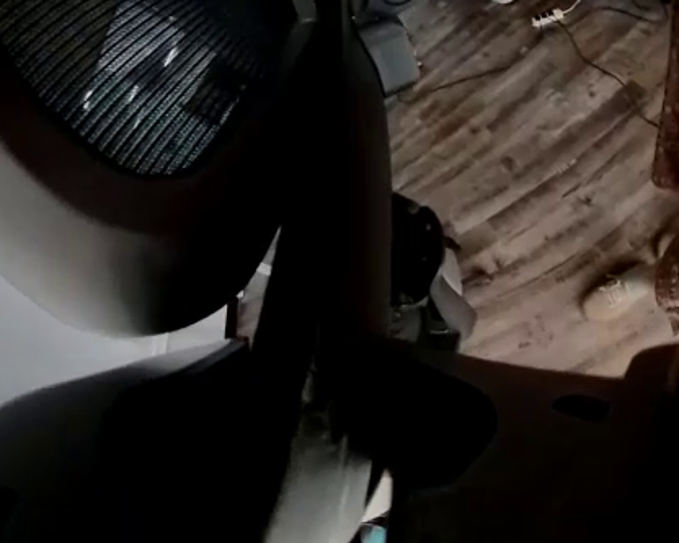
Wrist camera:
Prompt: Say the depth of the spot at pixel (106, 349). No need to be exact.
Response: 118 centimeters or so.

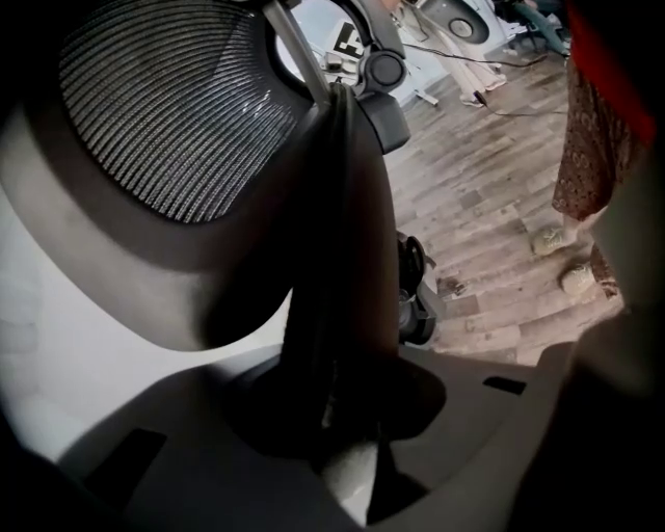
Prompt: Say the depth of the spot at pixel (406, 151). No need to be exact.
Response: 121 centimeters or so.

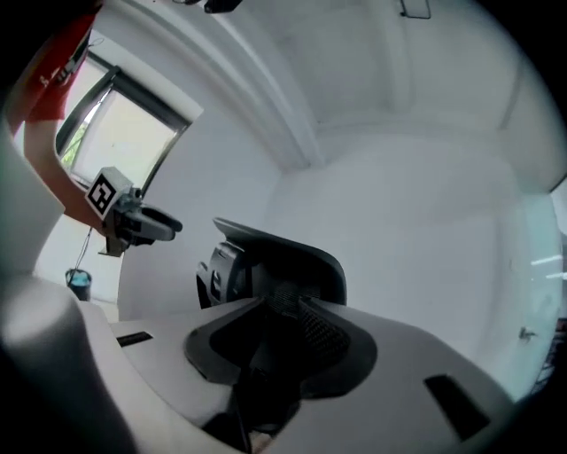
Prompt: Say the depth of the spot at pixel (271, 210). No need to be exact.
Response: 146 centimeters or so.

